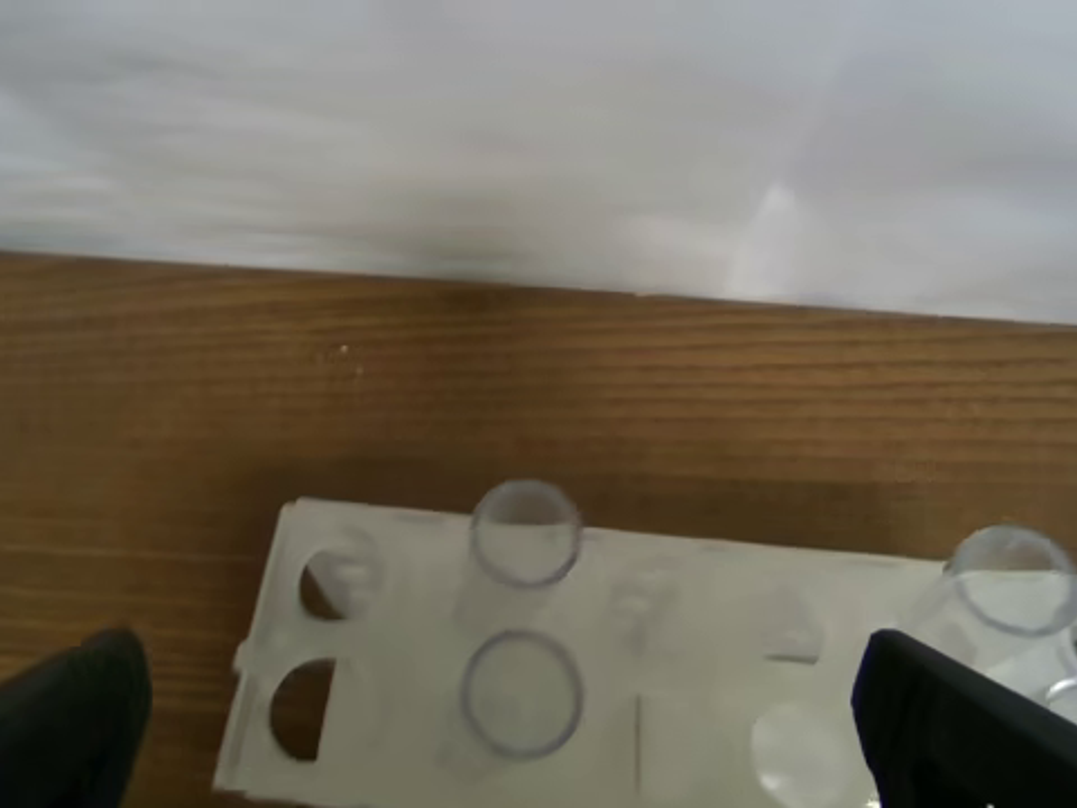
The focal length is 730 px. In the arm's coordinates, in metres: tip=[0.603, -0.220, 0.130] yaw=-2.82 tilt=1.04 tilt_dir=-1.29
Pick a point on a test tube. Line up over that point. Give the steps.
Test tube: at (503, 598)
Spot straight below the gripper: (490, 728)
Error right in the picture: about 0.002 m
Error up in the picture: about 0.024 m
Picture right, in the arm's axes = (cos(yaw), sin(yaw)) = (cos(-2.82), sin(-2.82)) = (-0.949, -0.316)
Picture up, in the arm's axes = (-sin(yaw), cos(yaw)) = (0.316, -0.949)
Move = error right * picture right + error up * picture up = 0.002 * (-0.949, -0.316) + 0.024 * (0.316, -0.949) = (0.006, -0.023) m
Target = tip + move = (0.603, -0.220) + (0.006, -0.023) = (0.609, -0.243) m
Length of the move = sqrt(0.006^2 + (-0.023)^2) = 0.024 m
Lined up before the move (within 0.02 m)? 0.024 >= 0.02, so no
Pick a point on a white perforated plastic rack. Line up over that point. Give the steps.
White perforated plastic rack: at (683, 654)
Spot straight below the gripper: (490, 728)
Error right in the picture: about 0.036 m
Error up in the picture: about 0.014 m
Picture right, in the arm's axes = (cos(yaw), sin(yaw)) = (cos(-2.82), sin(-2.82)) = (-0.949, -0.316)
Picture up, in the arm's axes = (-sin(yaw), cos(yaw)) = (0.316, -0.949)
Move = error right * picture right + error up * picture up = 0.036 * (-0.949, -0.316) + 0.014 * (0.316, -0.949) = (-0.030, -0.025) m
Target = tip + move = (0.603, -0.220) + (-0.030, -0.025) = (0.573, -0.245) m
Length of the move = sqrt((-0.030)^2 + (-0.025)^2) = 0.039 m
Lined up before the move (within 0.02 m)? 0.039 >= 0.02, so no
